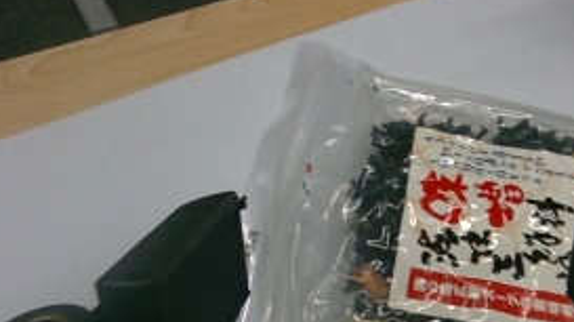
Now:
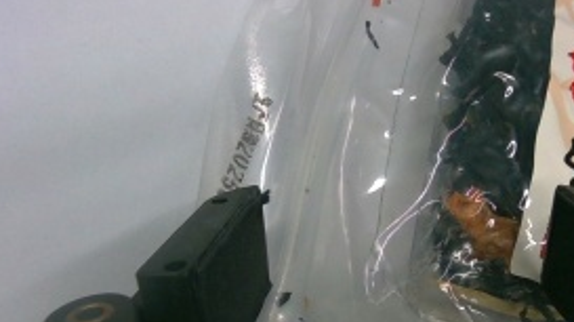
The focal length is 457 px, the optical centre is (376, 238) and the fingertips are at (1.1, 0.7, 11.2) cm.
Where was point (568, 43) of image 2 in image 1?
[420, 175]
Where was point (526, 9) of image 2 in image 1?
[394, 161]
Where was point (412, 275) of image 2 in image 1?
[331, 314]
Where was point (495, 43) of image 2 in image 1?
[374, 183]
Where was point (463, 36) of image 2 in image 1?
[360, 181]
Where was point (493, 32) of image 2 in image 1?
[373, 177]
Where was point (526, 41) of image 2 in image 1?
[393, 179]
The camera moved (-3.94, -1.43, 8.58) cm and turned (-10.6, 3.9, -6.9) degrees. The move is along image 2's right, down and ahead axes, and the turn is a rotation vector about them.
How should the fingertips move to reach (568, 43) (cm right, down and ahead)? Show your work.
In image 1: (420, 175)
Lens distortion: small
With the camera's turn undone = (420, 175) rotated by (10.6, -3.9, 6.9) degrees = (403, 90)
Parallax in x = 403 - 568 = -165 px
Pixels from centre = 403 - 376 = 27 px
Depth = (focal length · move right - pixels from centre · move ahead) / parallax = (457 · (-3.94) - 27 · 8.58) / (-165) = (-1800.58 - 231.66) / (-165) = -2032.24 / (-165) = 12.3 cm
Right of the camera = (x - centre x) · depth / focal length = (568 - 376) · 12.3 / 457 = 5.2 cm
Down from the camera = (y - centre y) · depth / focal length = (43 - 238) · 12.3 / 457 = -5.2 cm
Offset = (right, down, depth) - fingertips = (5.2, -5.2, 12.3) - (1.1, 0.7, 11.2) = (4.1, -5.9, 1.1) cm
If I closed now, would that point be between the fingertips? no
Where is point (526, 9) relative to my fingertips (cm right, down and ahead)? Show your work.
In image 1: (394, 161)
Lens distortion: small
With the camera's turn undone = (394, 161) rotated by (10.6, -3.9, 6.9) degrees = (378, 72)
Parallax in x = 378 - 526 = -148 px
Pixels from centre = 378 - 376 = 2 px
Depth = (focal length · move right - pixels from centre · move ahead) / parallax = (457 · (-3.94) - 2 · 8.58) / (-148) = (-1800.58 - 17.16) / (-148) = -1817.74 / (-148) = 12.3 cm
Right of the camera = (x - centre x) · depth / focal length = (526 - 376) · 12.3 / 457 = 4.0 cm
Down from the camera = (y - centre y) · depth / focal length = (9 - 238) · 12.3 / 457 = -6.2 cm
Offset = (right, down, depth) - fingertips = (4.0, -6.2, 12.3) - (1.1, 0.7, 11.2) = (2.9, -6.9, 1.1) cm
If I closed now, would that point be between the fingertips? no
